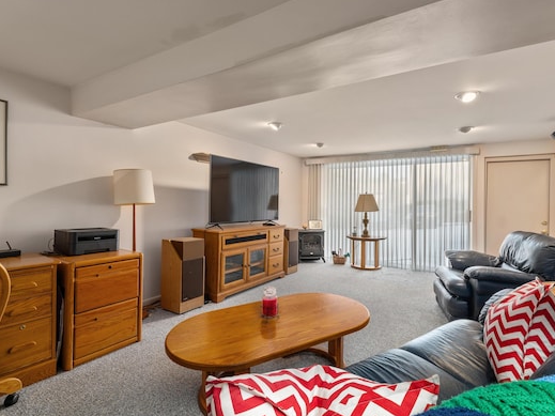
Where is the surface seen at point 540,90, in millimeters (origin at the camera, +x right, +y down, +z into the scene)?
(2305, -1030, 2454)

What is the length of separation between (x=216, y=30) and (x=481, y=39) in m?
1.40

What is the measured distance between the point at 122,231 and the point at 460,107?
12.3ft

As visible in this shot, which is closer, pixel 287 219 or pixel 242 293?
pixel 242 293

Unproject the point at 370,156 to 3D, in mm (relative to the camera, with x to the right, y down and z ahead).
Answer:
(1782, -981, 5512)

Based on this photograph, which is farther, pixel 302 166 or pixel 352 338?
pixel 302 166

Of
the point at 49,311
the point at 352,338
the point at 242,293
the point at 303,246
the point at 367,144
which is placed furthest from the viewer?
the point at 303,246

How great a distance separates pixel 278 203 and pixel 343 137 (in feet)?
5.26

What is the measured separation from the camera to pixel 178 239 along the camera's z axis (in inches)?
134

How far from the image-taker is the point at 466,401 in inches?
16.1

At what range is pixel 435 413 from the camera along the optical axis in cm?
39

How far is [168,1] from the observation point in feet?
4.89

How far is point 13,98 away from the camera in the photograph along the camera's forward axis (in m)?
2.38

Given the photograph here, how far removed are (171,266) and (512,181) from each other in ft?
16.7

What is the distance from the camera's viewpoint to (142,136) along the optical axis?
132 inches

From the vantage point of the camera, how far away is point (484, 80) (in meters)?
2.28

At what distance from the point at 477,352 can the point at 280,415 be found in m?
1.37

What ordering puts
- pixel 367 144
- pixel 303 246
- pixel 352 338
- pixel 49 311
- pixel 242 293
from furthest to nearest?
pixel 303 246, pixel 367 144, pixel 242 293, pixel 352 338, pixel 49 311

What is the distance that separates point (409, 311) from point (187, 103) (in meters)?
3.01

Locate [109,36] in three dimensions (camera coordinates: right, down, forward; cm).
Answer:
(-103, -106, 184)

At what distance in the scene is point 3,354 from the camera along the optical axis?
75.1 inches

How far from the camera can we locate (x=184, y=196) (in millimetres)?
3874

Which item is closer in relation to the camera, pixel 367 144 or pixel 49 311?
pixel 49 311
